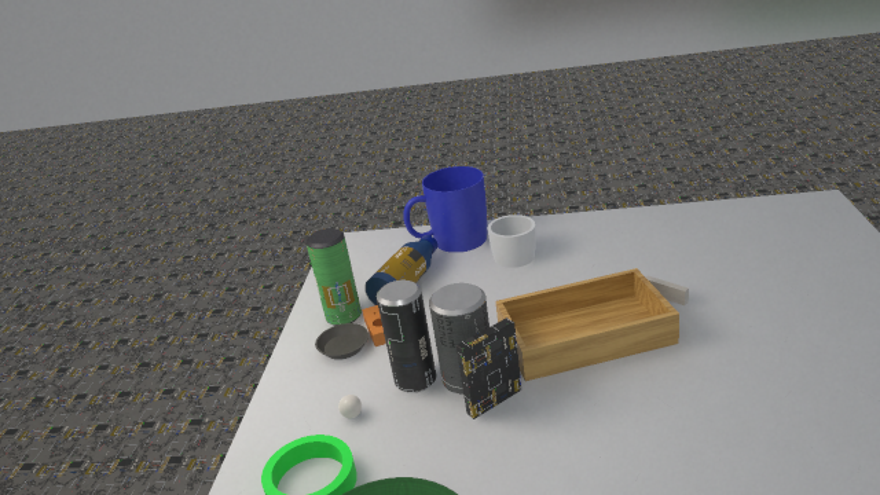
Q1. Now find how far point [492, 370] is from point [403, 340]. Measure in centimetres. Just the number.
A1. 10.9

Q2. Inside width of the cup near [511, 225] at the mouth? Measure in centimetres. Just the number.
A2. 6.3

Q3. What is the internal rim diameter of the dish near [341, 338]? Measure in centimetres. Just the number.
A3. 6.8

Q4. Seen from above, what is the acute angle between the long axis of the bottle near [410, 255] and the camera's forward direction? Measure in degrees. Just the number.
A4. 31

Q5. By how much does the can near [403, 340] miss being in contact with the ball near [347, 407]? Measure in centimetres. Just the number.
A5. 5.1

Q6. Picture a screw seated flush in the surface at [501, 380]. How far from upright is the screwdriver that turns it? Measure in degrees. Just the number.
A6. 90

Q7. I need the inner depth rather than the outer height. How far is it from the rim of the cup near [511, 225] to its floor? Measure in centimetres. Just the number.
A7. 5.1

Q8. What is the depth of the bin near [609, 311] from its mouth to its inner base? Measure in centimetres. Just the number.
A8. 3.7

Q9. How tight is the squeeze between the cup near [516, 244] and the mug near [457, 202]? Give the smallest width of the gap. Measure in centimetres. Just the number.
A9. 3.0

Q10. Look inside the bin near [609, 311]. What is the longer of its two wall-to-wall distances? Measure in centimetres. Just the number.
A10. 18.4

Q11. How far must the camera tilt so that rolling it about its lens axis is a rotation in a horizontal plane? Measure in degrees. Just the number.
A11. 62

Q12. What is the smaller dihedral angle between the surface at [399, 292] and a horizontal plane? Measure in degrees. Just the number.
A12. 0

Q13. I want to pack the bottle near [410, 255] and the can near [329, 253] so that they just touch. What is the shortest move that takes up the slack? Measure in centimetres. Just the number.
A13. 1.4

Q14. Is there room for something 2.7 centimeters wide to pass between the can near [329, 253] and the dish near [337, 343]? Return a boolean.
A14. false

